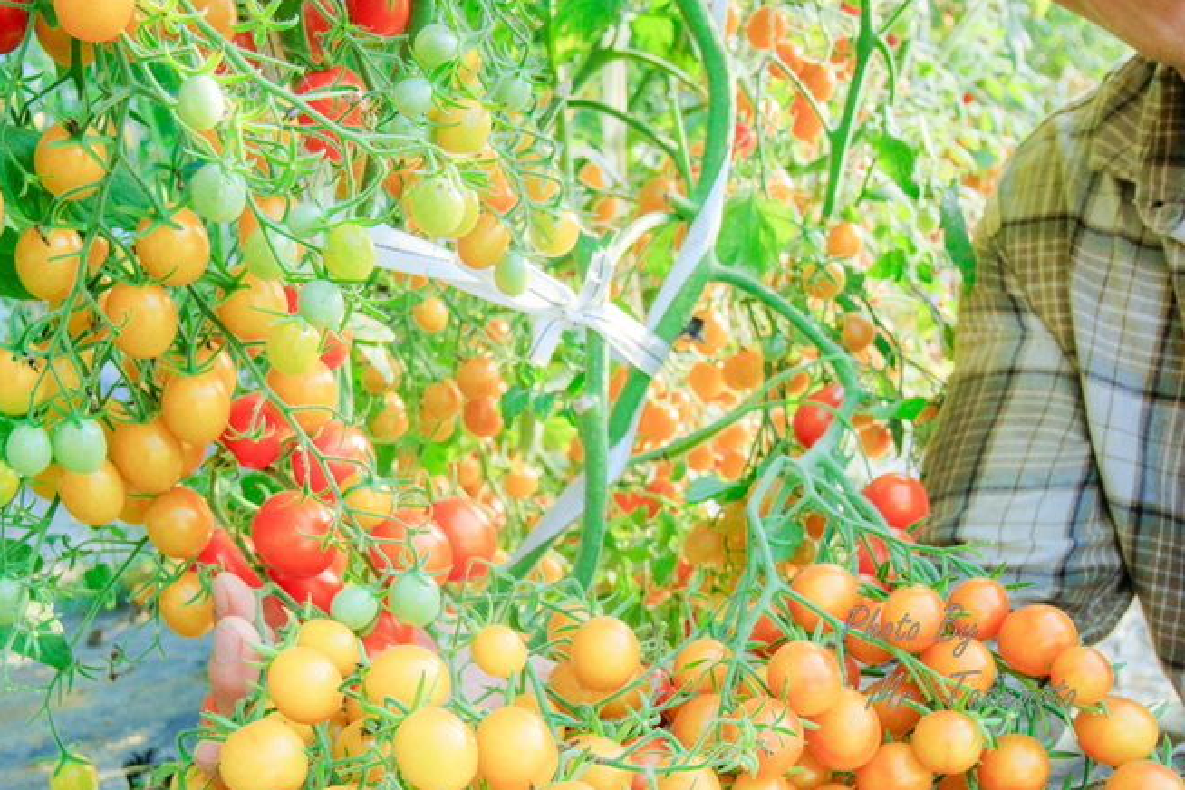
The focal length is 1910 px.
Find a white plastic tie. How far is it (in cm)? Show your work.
Pixel: (540, 294)
Endpoints: (370, 236), (667, 348)
Span in pixels = √((667 - 370)² + (348 - 236)²) = 317 px
Real span ≈ 10.5 cm
Depth = focal length × real span / span in pixels = 1910 × 10.5 / 317 = 63.3 cm
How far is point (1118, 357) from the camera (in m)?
0.746
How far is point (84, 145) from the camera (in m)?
0.487
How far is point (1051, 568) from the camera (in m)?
0.767
